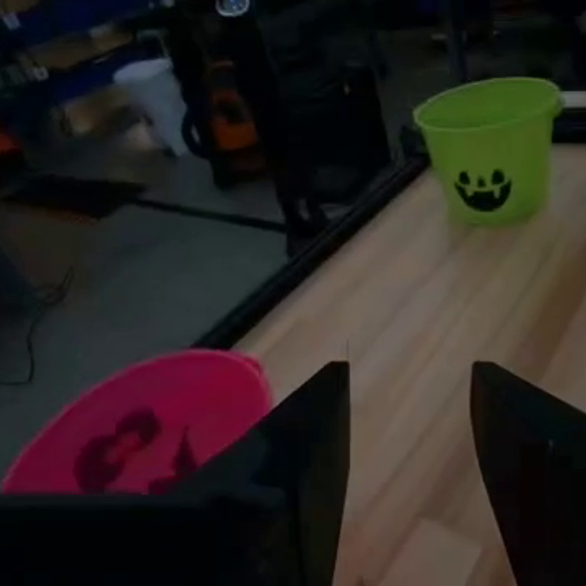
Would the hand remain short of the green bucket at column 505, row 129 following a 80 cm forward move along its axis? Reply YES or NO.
NO
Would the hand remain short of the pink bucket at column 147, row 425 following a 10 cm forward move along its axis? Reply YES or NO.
YES
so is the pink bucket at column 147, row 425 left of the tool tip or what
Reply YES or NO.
YES
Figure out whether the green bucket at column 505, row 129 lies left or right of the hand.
Right, judging by the image.
